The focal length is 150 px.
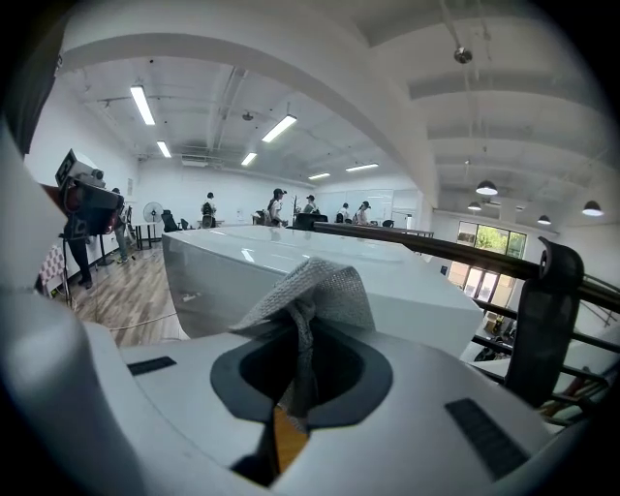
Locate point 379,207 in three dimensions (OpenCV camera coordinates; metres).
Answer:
(2.676, -1.495, 5.156)

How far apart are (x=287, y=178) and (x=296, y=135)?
2262 mm

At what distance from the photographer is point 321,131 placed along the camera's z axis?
366.5 centimetres

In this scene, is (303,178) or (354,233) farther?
(303,178)

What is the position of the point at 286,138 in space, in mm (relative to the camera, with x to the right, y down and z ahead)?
(-709, -3502, 4060)

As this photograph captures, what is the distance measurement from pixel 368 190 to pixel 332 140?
2.305m

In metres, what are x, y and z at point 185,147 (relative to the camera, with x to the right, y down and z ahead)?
(-4.295, -3.485, 3.650)

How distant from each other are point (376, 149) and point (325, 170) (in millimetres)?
2490

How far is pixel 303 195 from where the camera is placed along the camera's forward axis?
21.152 feet

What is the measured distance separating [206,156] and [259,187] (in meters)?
2.351

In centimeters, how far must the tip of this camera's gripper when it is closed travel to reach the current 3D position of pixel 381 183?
610.5

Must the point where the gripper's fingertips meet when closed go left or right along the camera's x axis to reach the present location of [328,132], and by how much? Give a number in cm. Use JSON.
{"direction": "right", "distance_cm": 60.9}

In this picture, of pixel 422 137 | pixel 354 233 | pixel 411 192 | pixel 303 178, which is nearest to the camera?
pixel 354 233

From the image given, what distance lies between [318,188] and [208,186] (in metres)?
4.551

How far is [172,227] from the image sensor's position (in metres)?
4.150

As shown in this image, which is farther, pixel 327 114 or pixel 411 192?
pixel 411 192

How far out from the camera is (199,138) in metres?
3.353

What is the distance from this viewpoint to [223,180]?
4947 millimetres

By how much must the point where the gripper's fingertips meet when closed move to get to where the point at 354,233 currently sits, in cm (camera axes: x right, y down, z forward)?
(32.1, -14.5, 87.9)

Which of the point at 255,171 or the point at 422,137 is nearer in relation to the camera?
the point at 422,137

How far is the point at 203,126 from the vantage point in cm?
286.4

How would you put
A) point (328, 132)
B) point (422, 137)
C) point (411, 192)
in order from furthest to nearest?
point (411, 192) > point (328, 132) > point (422, 137)

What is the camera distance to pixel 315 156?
5.382 meters

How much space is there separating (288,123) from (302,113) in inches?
46.60

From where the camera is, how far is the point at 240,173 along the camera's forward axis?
5.226 meters

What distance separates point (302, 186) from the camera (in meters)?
6.365
